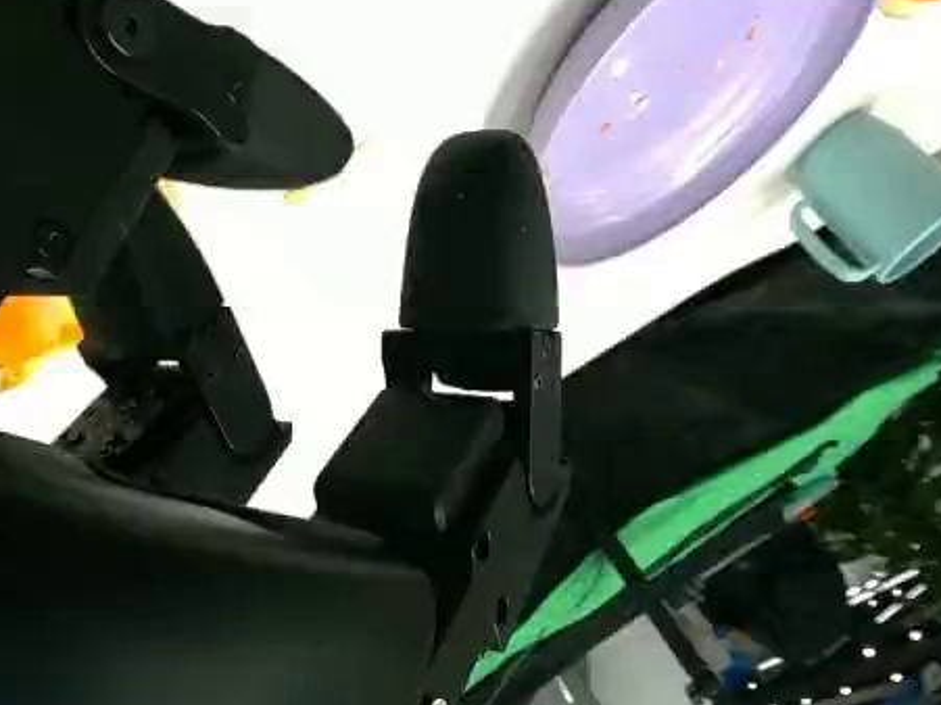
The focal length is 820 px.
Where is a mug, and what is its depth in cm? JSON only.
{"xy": [879, 195], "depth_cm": 52.3}
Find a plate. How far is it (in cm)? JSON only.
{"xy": [722, 61], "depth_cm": 37.3}
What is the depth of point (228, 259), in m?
0.300
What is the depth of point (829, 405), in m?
0.998
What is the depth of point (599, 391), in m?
1.002
